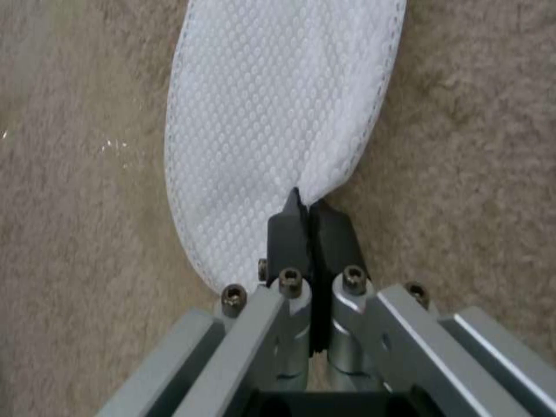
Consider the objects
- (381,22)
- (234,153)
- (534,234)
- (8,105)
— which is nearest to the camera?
(534,234)

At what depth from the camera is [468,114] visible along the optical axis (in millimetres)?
99

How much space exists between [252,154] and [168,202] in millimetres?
51

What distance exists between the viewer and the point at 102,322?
0.546 feet

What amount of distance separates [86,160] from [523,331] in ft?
0.774

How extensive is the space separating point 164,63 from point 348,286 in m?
0.146

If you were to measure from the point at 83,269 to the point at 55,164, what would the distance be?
71 millimetres

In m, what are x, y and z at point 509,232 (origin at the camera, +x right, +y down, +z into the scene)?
(0.074, 0.006, 0.090)

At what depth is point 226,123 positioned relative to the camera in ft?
0.491

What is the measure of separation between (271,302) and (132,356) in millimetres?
119

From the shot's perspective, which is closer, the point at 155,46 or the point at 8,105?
the point at 155,46

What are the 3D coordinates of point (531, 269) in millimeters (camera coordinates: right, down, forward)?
(78, 14, 87)

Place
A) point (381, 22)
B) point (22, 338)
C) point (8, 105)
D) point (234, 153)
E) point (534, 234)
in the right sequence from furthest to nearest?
point (8, 105)
point (22, 338)
point (234, 153)
point (381, 22)
point (534, 234)

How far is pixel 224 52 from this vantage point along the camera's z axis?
0.502 feet

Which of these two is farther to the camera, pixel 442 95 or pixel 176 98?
pixel 176 98

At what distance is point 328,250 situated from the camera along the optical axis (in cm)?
9.8

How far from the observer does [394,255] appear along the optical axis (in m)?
0.107

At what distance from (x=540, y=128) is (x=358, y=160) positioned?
0.058 m

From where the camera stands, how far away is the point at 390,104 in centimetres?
11.5

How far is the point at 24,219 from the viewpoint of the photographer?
0.709ft

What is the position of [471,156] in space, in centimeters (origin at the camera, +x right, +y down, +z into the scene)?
(6.6, -1.3, 9.7)

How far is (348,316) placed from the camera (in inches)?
3.36
